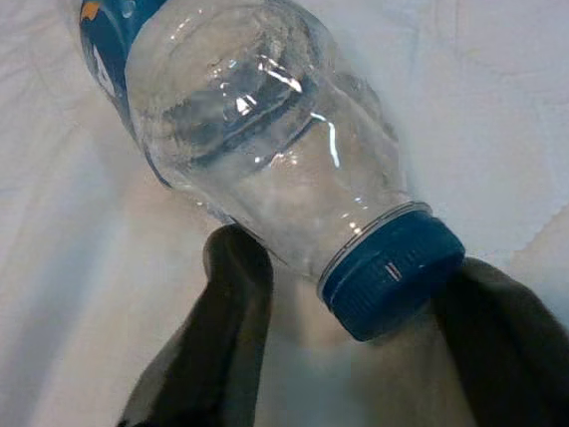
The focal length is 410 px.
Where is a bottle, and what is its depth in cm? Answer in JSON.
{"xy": [242, 104], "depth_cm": 9.3}
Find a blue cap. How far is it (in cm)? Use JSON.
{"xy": [389, 276], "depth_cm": 7.9}
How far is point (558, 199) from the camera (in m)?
0.105
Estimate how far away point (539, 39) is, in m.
0.130
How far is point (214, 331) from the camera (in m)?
0.068
